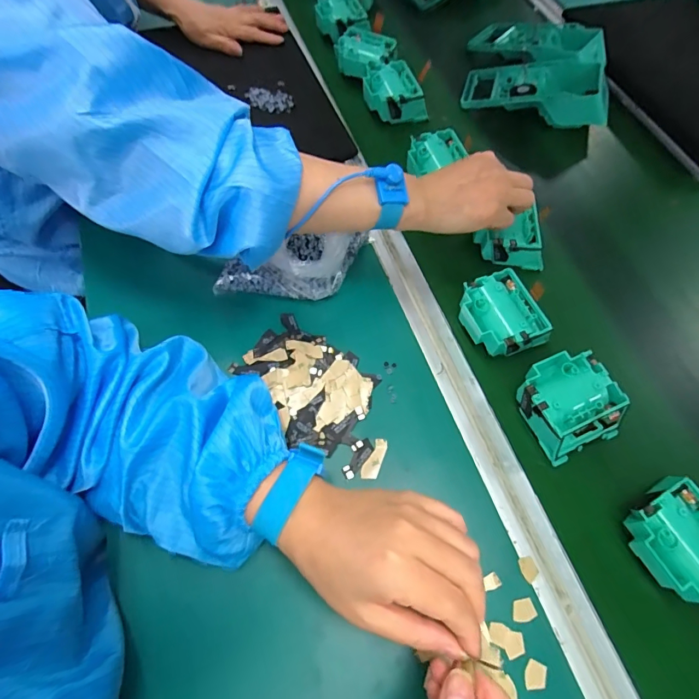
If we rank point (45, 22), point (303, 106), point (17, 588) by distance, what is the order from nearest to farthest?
point (17, 588) → point (45, 22) → point (303, 106)

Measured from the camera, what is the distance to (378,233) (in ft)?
1.57

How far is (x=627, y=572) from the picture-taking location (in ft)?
1.20

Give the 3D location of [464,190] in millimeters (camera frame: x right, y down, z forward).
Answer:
(104, -144, 386)

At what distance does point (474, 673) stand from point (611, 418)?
0.769 ft

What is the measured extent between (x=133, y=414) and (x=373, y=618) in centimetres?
20.5

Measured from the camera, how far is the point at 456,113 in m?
0.60

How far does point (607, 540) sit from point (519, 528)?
0.323ft

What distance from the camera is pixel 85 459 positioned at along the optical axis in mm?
288

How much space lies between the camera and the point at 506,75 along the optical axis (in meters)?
0.61

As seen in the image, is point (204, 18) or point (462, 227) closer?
point (462, 227)

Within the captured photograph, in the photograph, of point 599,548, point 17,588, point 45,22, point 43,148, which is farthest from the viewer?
point 599,548

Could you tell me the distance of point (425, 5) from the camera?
0.74 meters

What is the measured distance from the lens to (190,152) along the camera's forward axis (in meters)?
0.30

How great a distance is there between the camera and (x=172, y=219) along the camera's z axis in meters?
0.32

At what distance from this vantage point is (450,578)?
24.7cm

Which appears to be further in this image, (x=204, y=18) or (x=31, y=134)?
(x=204, y=18)

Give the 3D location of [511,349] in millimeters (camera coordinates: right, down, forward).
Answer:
(150, 0, 396)

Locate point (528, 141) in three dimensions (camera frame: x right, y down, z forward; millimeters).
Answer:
(254, -296, 608)

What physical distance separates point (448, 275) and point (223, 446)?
1.045 ft

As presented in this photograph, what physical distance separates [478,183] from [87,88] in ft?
1.01

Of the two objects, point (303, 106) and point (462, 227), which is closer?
point (462, 227)

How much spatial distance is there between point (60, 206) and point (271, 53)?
1.267 ft
